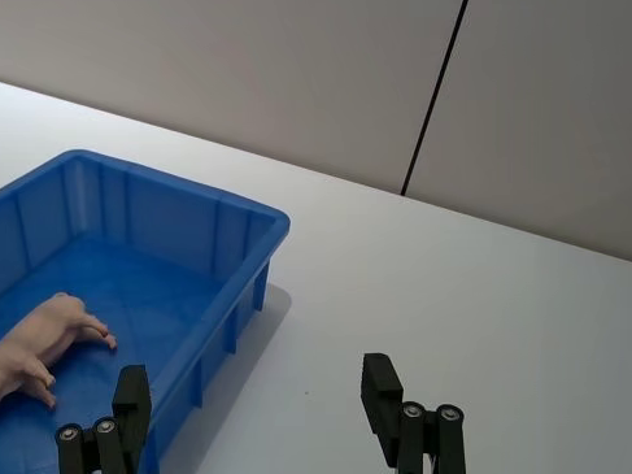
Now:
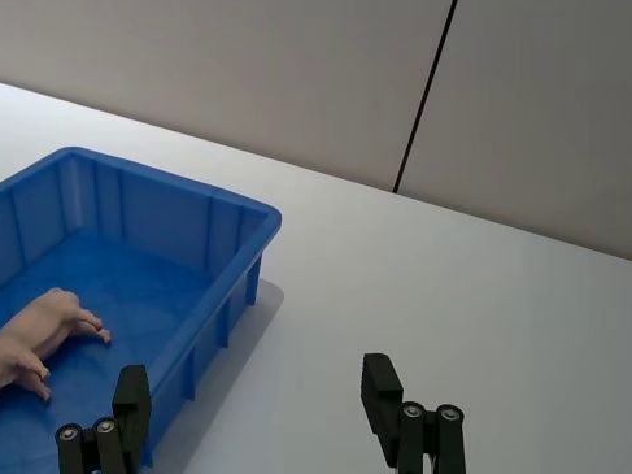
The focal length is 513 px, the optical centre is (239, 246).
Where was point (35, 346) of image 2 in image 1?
[40, 352]
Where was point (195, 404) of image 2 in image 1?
[202, 411]
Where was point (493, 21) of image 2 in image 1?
[504, 22]
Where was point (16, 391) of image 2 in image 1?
[20, 398]
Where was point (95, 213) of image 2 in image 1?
[100, 216]
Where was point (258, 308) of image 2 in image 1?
[266, 313]
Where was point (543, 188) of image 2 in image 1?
[553, 192]
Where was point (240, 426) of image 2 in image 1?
[248, 435]
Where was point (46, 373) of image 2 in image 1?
[51, 380]
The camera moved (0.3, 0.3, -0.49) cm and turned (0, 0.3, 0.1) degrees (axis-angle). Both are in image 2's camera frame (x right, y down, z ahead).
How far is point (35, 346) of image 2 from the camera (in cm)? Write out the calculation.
Match in image 1: (40, 352)
Lens distortion: small
Corrected for the turn = (40, 352) rotated by (0, -0.3, -0.1) degrees = (37, 353)
Shift in y = 353 - 346 = 7 px, too small to triangulate
Depth: about 28.8 cm
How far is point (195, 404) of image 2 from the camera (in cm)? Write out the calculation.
Match in image 1: (202, 411)
Lens distortion: small
Corrected for the turn = (202, 411) rotated by (0, -0.3, -0.1) degrees = (200, 411)
Shift in y = 411 - 404 = 7 px, too small to triangulate
Depth: about 29.8 cm
